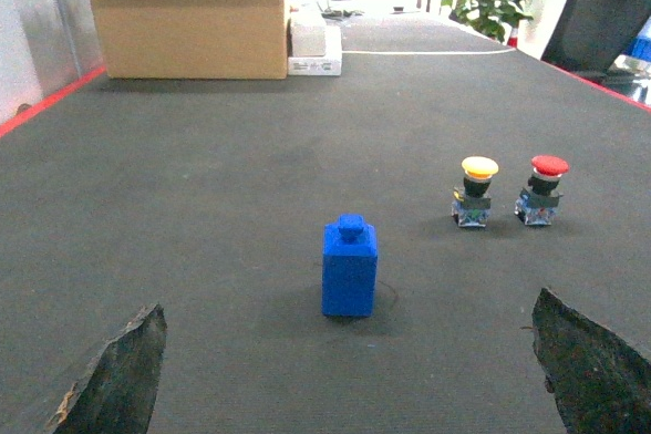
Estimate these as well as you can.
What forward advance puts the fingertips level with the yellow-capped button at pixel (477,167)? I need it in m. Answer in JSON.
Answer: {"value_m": 0.383}
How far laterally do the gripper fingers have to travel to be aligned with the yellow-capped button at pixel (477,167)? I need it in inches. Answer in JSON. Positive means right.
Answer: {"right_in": 7.3}
